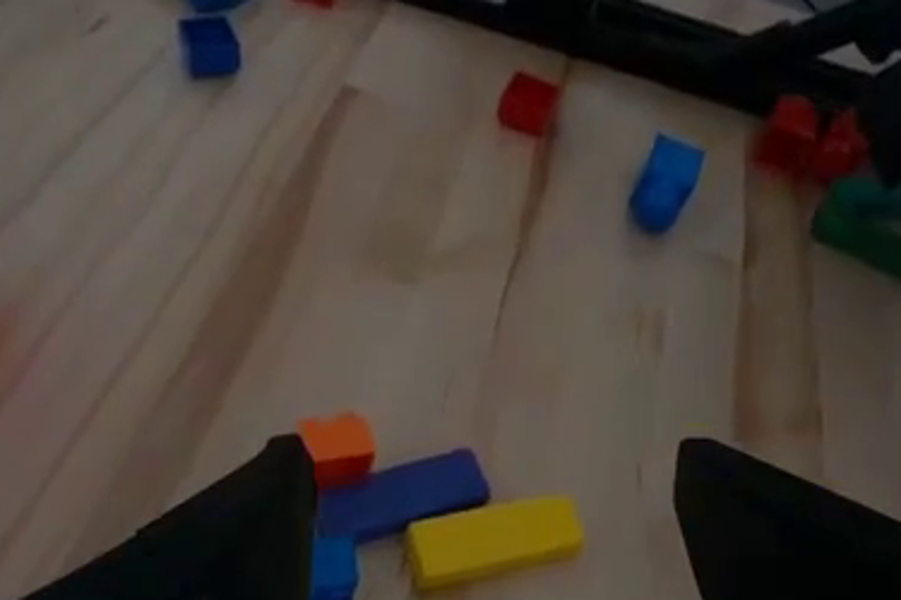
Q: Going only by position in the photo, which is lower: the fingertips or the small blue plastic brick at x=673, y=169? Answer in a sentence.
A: The fingertips are lower in the photo.
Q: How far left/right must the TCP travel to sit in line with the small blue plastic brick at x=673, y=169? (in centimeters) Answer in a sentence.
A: My estimate is 13.3 centimeters right.
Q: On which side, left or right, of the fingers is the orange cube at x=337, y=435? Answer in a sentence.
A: I'm going with left.
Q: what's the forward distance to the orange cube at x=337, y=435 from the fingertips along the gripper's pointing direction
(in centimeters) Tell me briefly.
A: 19.6 centimeters or so.
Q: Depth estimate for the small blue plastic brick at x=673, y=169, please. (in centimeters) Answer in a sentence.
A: The small blue plastic brick at x=673, y=169 sits about 47.0 centimeters away.
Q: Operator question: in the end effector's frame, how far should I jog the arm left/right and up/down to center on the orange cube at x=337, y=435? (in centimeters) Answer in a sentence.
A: In the gripper's own frame, pointing the fingers straight at the orange cube at x=337, y=435 calls for a shift of 5.2 centimeters left and 9.2 centimeters down.
